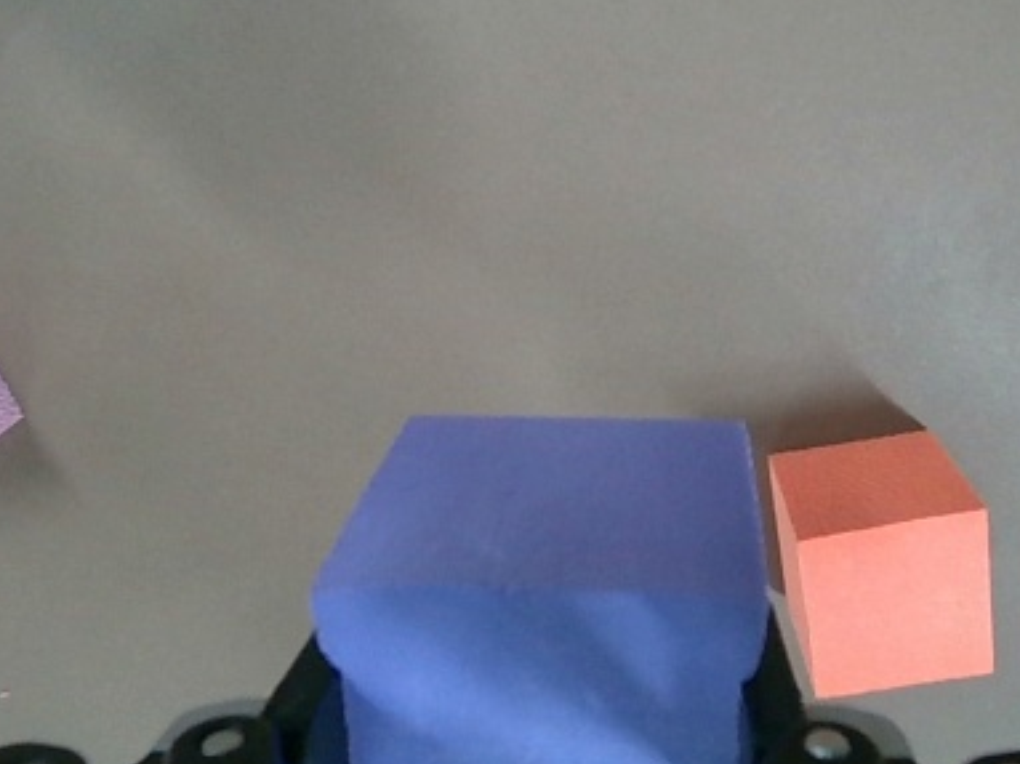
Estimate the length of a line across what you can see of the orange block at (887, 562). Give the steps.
Physical size ≈ 8.2 cm
Opposite edges: (869, 440), (906, 685)
Apparent size = sqrt((906 - 869)^2 + (685 - 440)^2) = 248 px
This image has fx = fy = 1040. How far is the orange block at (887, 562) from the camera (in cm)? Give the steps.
Depth = focal length * physical size / apparent size = 1040 * 8.2 / 248 = 34.4 cm
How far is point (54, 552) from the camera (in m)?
0.383
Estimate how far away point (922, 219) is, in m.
0.355
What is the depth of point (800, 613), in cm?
35.1
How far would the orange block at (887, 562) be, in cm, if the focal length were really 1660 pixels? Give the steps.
Depth = focal length * physical size / apparent size = 1660 * 8.2 / 248 = 54.9 cm
